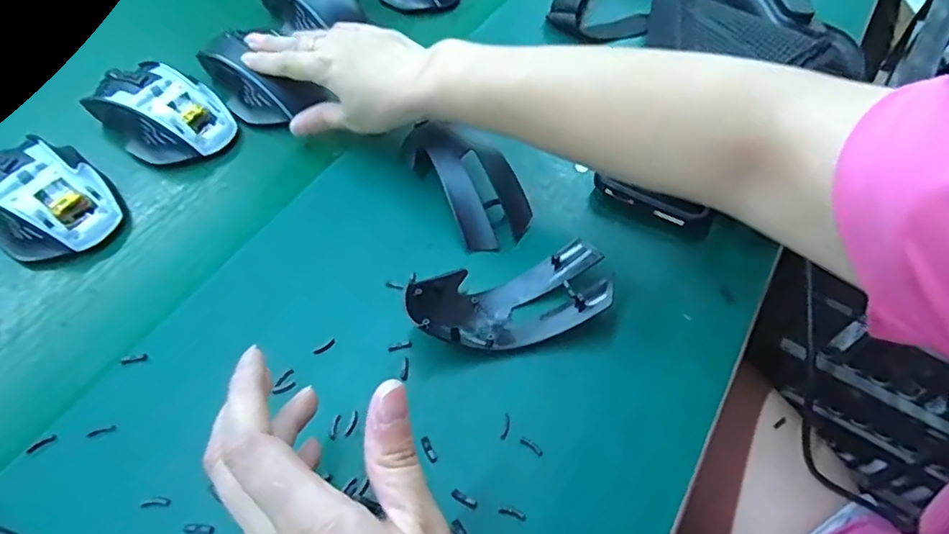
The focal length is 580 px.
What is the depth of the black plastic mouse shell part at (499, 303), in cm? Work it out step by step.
Edge pixels: (417, 326), (608, 279)
Real size ≈ 11.6 cm
Size in pixels = √((608 − 417)² + (326 − 279)²) = 197 px
Depth = focal length × real size / size in pixels = 580 × 11.6 / 197 = 34.2 cm
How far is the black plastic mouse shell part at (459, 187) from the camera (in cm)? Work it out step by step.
Edge pixels: (434, 122), (517, 242)
Real size ≈ 10.0 cm
Size in pixels = √((517 − 434)² + (242 − 122)²) = 146 px
Depth = focal length × real size / size in pixels = 580 × 10.0 / 146 = 39.7 cm
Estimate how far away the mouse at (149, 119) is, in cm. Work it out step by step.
Edge pixels: (114, 68), (204, 158)
Real size ≈ 9.4 cm
Size in pixels = √((204 − 114)² + (158 − 68)²) = 127 px
Depth = focal length × real size / size in pixels = 580 × 9.4 / 127 = 42.9 cm
